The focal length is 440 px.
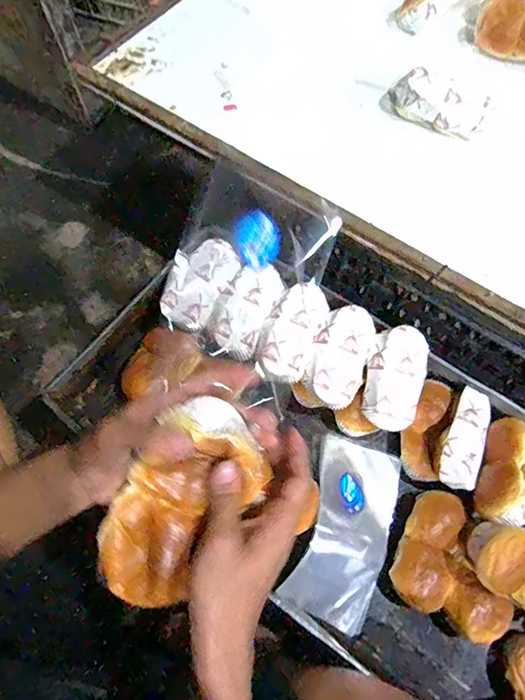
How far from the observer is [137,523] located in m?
0.29

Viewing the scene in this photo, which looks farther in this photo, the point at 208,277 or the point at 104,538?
the point at 208,277

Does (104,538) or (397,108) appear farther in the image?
(397,108)

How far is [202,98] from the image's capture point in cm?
67.9

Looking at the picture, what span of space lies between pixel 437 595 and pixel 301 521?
183mm

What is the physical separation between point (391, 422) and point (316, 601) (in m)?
0.24

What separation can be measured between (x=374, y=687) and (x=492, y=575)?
18.0 cm

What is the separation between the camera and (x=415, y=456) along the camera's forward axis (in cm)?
60.3

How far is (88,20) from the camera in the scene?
113.0 cm

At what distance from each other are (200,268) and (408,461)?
39.6 centimetres

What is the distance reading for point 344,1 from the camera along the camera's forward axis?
79.5 centimetres

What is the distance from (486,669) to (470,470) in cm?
23.9

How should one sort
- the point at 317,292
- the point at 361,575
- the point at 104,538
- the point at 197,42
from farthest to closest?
the point at 197,42, the point at 317,292, the point at 361,575, the point at 104,538

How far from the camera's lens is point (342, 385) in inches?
22.66

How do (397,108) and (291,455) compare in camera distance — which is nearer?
(291,455)

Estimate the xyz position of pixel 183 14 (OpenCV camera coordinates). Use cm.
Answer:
(-13.3, -56.4, 74.2)

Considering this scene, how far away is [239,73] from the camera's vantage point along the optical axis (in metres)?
0.72

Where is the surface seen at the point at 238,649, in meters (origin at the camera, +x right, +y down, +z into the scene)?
(-0.015, 0.180, 0.265)

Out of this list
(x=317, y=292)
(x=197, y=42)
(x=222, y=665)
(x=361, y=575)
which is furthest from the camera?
(x=197, y=42)

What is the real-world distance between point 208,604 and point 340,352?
0.39 meters

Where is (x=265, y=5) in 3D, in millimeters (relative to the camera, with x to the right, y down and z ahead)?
(4, -613, 786)

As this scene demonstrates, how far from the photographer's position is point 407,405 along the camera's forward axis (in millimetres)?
576

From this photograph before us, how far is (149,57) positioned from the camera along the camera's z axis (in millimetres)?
704
